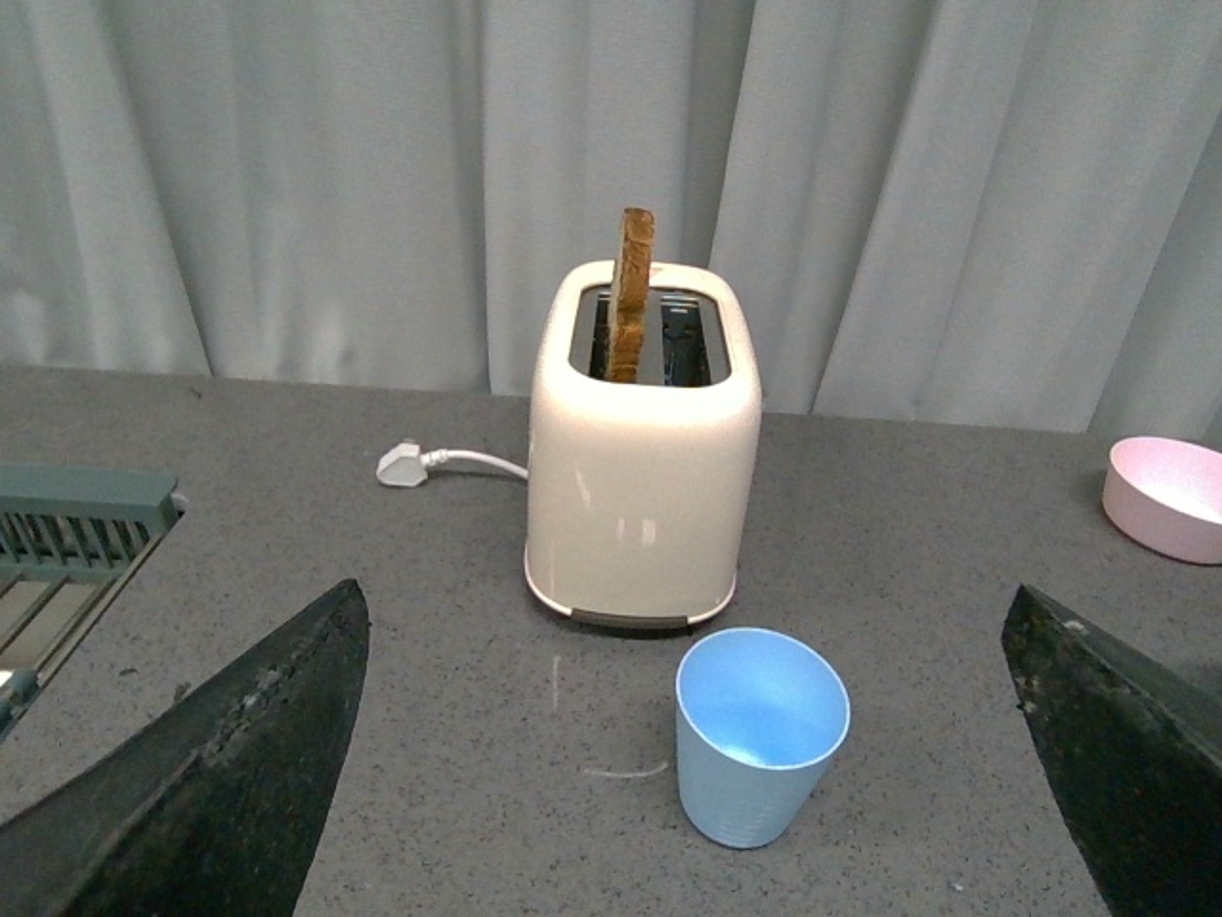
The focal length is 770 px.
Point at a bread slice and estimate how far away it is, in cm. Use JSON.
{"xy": [634, 289], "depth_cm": 39.3}
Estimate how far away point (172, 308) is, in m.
0.70
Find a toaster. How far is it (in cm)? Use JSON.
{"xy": [646, 467], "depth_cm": 41.0}
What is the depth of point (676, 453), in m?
0.41
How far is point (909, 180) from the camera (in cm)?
59.4
